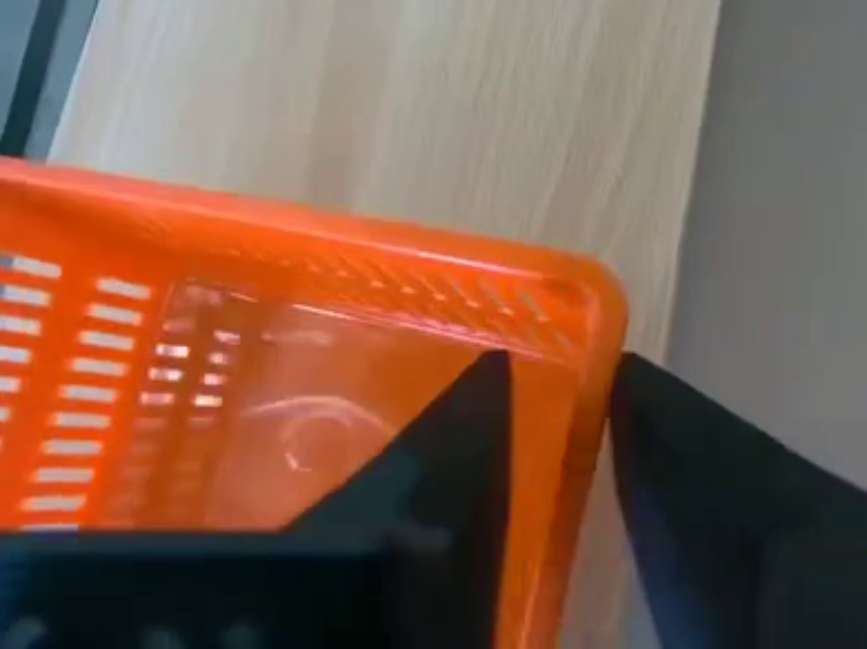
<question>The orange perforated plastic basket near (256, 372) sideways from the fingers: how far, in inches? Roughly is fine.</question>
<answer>left by 3 inches</answer>
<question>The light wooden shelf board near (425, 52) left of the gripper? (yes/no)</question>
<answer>yes</answer>
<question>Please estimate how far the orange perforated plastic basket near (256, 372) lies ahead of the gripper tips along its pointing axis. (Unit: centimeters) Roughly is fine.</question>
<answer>7 centimeters</answer>
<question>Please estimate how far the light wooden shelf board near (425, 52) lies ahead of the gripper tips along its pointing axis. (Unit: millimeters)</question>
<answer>112 millimeters</answer>
